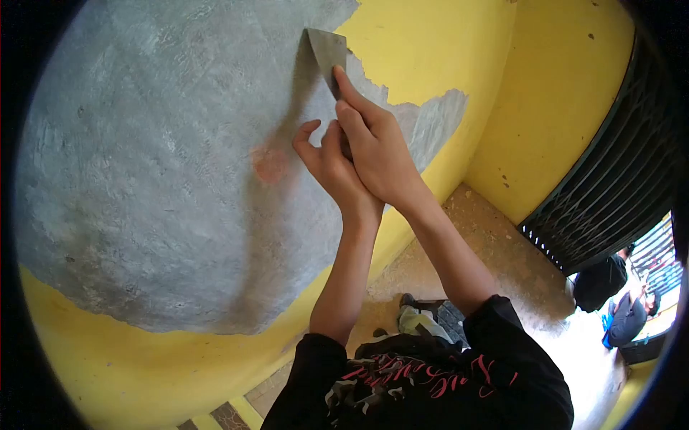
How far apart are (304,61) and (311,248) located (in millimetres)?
390

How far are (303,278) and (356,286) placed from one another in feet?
1.093

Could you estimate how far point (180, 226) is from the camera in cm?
20.4

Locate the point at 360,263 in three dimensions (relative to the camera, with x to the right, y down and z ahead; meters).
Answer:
(0.009, 0.062, 0.257)

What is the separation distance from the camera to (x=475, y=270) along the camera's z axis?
0.249 m

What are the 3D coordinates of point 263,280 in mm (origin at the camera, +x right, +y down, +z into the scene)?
(-189, 147, 423)

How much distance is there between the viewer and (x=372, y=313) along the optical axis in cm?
143.1

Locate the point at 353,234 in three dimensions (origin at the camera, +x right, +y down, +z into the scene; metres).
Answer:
(0.001, 0.025, 0.236)

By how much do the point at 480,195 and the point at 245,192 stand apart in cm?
191.9

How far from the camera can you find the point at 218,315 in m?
0.362

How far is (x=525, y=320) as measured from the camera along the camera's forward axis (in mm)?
1189

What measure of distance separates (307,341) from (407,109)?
0.489 m

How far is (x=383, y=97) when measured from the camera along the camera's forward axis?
0.346 metres

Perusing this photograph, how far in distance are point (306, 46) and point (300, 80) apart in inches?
1.68

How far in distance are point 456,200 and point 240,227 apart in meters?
1.791

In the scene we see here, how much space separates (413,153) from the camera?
0.604 m

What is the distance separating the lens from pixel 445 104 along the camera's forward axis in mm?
567

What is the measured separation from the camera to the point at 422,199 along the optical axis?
19.9 centimetres
